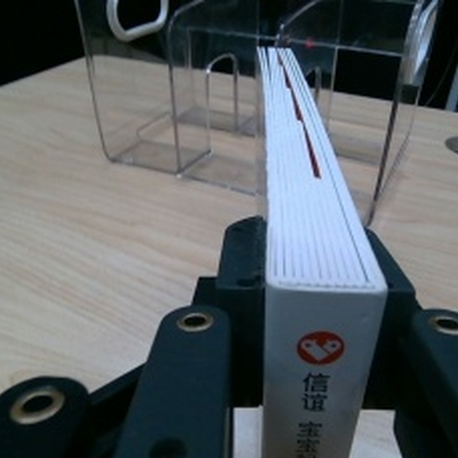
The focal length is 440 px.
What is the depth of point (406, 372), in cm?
7.6
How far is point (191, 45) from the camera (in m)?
0.321
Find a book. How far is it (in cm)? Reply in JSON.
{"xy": [308, 181], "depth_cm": 10.2}
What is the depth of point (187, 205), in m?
0.333
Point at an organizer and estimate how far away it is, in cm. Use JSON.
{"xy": [238, 99], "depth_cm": 41.4}
